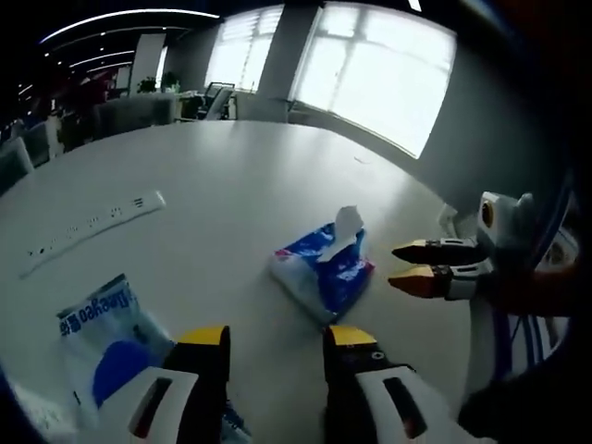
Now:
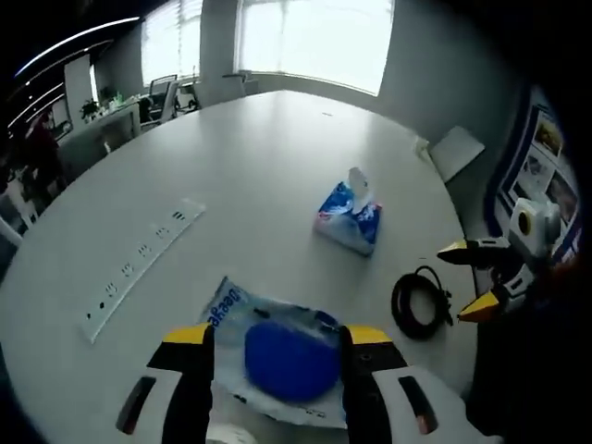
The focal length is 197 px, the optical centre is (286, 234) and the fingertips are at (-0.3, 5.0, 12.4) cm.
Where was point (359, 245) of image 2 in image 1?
[315, 307]
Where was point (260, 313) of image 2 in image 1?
[138, 334]
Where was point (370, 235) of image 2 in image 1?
[340, 301]
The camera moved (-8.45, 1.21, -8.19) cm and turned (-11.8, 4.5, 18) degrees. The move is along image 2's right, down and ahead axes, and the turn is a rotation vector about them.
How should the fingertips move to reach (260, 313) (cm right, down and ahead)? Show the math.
In image 1: (138, 334)
Lens distortion: too large to triangulate
Estimated depth ≈ 21.4 cm
Right of the camera ≈ -3.1 cm
Down from the camera ≈ 9.1 cm
From the fingertips = (right, down, depth) - fingertips = (-3.1, 9.1, 21.4) - (-0.3, 5.0, 12.4) = (-2.8, 4.1, 9.0) cm
Between the fingers? no
